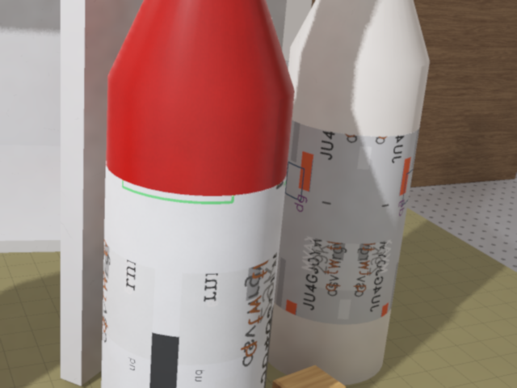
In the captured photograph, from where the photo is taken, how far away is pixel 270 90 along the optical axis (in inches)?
11.66

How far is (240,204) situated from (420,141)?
110.31 inches

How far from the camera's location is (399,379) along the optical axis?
465mm

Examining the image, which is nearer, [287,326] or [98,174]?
[98,174]

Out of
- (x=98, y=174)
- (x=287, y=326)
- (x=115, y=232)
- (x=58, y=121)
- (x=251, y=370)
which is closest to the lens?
(x=115, y=232)

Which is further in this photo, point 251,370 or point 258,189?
point 251,370

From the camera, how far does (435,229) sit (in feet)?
2.33

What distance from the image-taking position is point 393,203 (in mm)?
425

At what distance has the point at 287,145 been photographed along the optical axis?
0.32 metres

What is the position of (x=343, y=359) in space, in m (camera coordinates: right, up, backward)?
(0.049, -0.095, -0.448)

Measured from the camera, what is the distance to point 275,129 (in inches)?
11.93

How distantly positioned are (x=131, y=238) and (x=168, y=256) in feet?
0.06

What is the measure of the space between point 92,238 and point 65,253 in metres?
0.02

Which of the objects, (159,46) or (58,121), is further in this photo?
(58,121)

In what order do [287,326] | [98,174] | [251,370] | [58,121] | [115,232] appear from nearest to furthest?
[115,232]
[251,370]
[98,174]
[287,326]
[58,121]

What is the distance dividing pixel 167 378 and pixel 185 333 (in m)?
0.02

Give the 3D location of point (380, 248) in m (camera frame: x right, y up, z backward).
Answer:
(0.067, -0.030, -0.431)

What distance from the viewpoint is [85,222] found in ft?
1.30

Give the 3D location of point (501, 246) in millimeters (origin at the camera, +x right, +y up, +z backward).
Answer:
(798, -174, -2567)

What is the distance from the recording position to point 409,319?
0.54 m

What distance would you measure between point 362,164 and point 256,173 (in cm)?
12.1

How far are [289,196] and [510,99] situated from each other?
292.3 cm

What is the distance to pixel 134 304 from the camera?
0.32 m
